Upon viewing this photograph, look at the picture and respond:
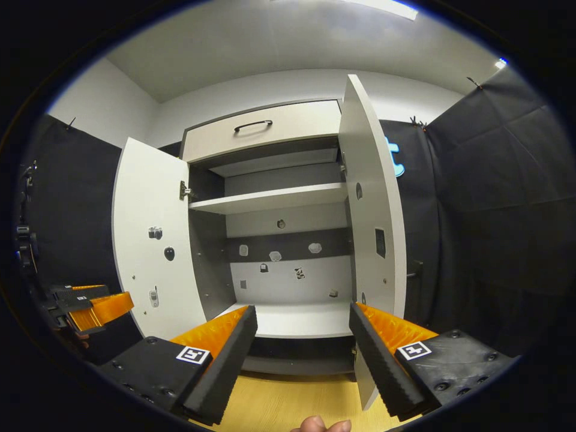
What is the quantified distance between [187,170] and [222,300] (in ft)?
1.239

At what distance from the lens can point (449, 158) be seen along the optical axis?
1.807 ft

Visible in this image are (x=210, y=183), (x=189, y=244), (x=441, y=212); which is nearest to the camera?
(x=189, y=244)

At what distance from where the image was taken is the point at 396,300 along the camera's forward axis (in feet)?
0.372

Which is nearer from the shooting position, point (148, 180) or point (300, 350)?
point (148, 180)

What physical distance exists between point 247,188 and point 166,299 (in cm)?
40.2

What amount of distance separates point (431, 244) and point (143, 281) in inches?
36.74

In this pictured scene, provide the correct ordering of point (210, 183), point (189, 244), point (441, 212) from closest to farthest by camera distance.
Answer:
point (189, 244), point (210, 183), point (441, 212)

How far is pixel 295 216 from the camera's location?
53.0 centimetres

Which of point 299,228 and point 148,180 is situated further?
point 299,228

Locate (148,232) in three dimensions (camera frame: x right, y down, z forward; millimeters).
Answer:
(-227, 28, 251)

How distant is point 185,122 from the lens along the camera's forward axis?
3.065 ft

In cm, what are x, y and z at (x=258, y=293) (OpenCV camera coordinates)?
(-9.1, 25.8, 52.4)

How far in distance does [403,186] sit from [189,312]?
0.852 m

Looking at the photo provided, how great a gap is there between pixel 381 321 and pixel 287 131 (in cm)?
35.3

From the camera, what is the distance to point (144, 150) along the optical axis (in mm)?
238

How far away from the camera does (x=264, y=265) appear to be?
0.530m

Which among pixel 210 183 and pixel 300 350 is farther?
pixel 210 183

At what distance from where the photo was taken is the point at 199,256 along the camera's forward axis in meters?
0.396

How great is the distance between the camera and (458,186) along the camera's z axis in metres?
0.518

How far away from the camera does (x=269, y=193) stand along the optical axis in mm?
348

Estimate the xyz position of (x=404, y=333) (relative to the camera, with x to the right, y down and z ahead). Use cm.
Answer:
(6.3, 7.4, 7.3)

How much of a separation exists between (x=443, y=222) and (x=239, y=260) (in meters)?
0.814
